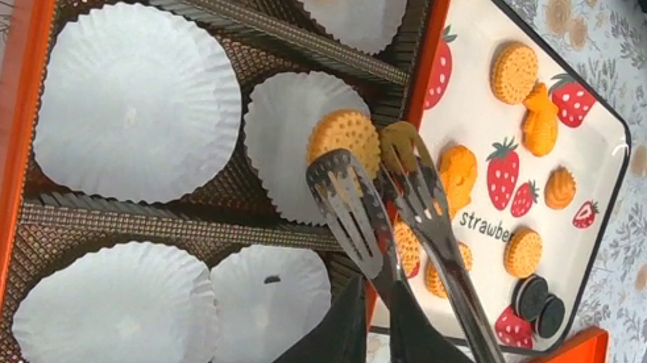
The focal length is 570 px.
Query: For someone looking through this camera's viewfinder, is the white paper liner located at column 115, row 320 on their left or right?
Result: left
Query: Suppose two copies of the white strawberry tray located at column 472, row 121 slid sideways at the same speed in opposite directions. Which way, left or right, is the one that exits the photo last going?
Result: left
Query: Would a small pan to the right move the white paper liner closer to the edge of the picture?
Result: yes
